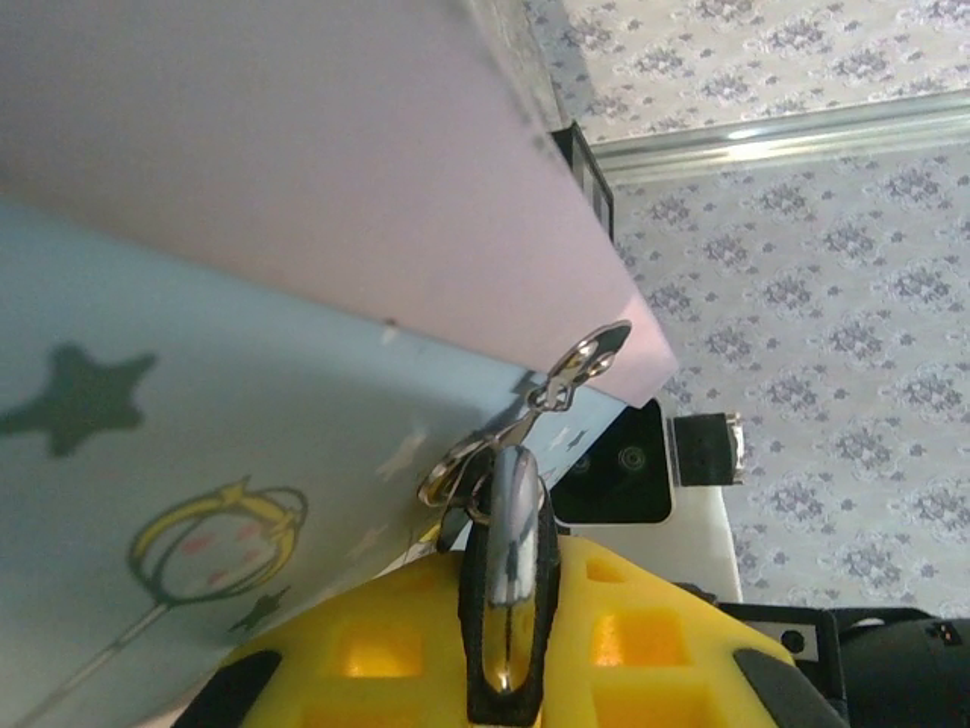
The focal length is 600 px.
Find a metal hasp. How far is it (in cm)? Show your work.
Location: (517, 486)
Edges: (505, 694), (517, 447)
Size in pixels = √((517 − 505)² + (694 − 447)²) = 247 px
Real size ≈ 2.9 cm
Depth = focal length × real size / size in pixels = 600 × 2.9 / 247 = 7.0 cm
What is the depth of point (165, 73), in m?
0.033
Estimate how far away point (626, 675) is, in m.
0.059
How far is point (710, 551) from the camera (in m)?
0.186
